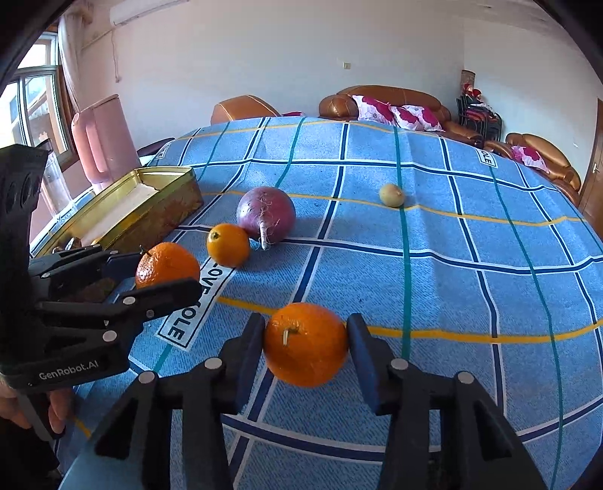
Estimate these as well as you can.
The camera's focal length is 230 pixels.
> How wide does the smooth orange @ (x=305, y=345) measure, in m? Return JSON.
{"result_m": 0.042}
